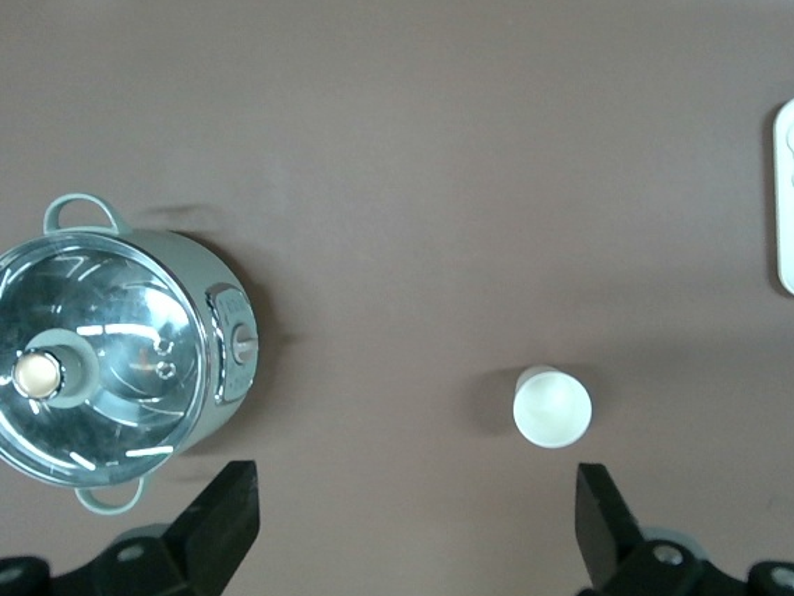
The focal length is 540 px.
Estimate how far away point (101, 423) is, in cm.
53.4
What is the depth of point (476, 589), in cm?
64.4
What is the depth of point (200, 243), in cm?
62.4
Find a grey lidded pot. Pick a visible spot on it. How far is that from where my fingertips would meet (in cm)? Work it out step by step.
Where the fingertips would meet: pixel (417, 492), depth ~ 16.4 cm
Grey lidded pot: pixel (112, 359), depth ~ 53.5 cm
Forward = object depth - fingertip depth = 53.5 - 16.4 = 37.1 cm
Right of the fingertips ~ -32.7 cm
Down from the fingertips ~ 0.9 cm
Distance = sqrt(forward**2 + right**2 + down**2) = sqrt(37.1**2 + (-32.7)**2 + 0.9**2) = 49.5 cm
